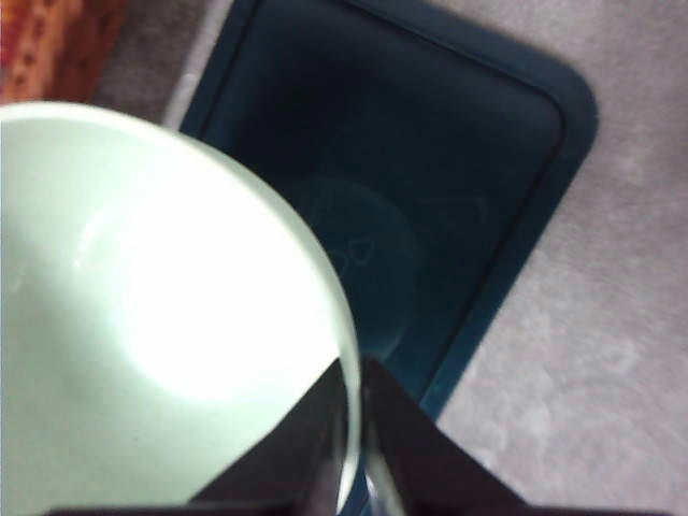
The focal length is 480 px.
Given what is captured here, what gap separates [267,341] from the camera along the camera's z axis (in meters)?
0.158

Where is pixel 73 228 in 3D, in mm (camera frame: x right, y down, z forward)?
(-85, -9, 149)

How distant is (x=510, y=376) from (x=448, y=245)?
62 millimetres

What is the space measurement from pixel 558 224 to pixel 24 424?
0.201 metres

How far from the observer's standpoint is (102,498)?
0.486 ft

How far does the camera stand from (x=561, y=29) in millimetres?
192

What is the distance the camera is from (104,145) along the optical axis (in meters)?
0.129

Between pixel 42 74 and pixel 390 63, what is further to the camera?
pixel 390 63

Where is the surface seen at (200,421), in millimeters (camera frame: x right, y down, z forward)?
(-51, 55, 163)

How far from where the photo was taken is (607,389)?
0.657 feet

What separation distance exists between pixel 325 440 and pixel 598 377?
158mm

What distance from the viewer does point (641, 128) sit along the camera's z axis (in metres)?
0.190

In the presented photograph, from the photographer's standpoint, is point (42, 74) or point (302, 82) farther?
point (302, 82)

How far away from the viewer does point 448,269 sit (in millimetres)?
204

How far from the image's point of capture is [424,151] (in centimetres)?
20.3

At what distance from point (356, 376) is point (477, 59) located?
144mm

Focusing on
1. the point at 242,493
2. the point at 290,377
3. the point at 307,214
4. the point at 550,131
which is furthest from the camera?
the point at 307,214

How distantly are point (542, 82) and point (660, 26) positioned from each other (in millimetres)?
50

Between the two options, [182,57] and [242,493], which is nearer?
[242,493]

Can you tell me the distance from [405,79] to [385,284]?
0.087 meters

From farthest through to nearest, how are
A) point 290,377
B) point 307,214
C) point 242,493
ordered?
1. point 307,214
2. point 290,377
3. point 242,493

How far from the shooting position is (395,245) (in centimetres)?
20.8

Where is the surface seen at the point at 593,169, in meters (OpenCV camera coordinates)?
(0.096, -0.035, 0.194)
